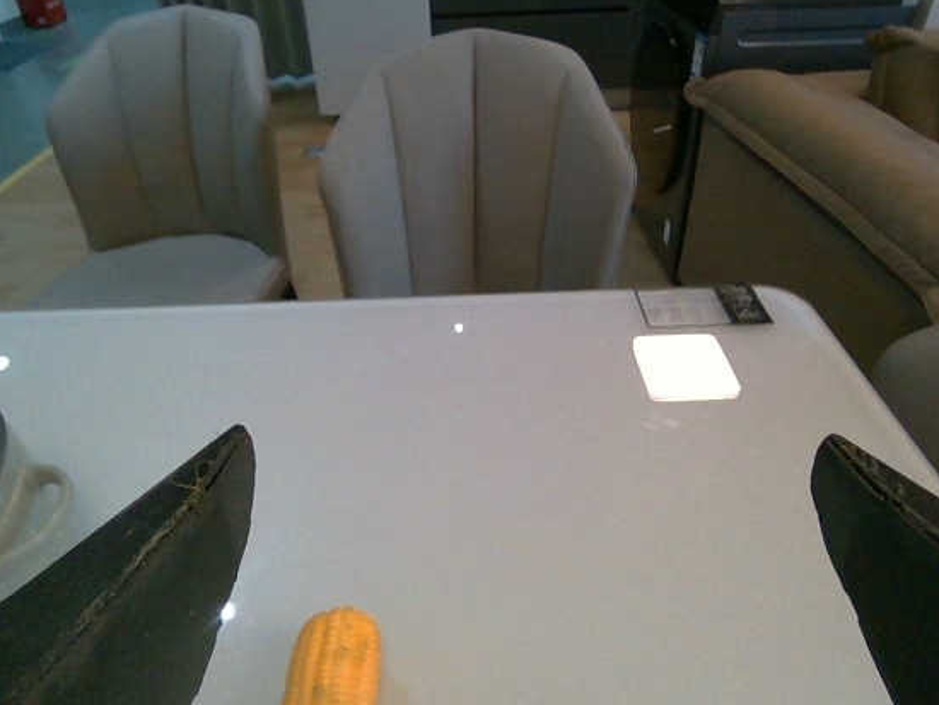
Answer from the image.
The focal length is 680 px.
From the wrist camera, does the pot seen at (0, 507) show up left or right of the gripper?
Left.
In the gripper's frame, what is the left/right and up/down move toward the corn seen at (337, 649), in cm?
Left: 8.4 centimeters and down: 27.7 centimeters.
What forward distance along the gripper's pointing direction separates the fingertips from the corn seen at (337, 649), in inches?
5.8 inches.
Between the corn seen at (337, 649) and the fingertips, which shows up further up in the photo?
The fingertips.
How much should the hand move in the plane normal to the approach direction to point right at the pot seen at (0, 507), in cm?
Left: 27.0 centimeters and down: 21.2 centimeters.
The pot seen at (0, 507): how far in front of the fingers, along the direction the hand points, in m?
0.187 meters.
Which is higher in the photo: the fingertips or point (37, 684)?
The fingertips.
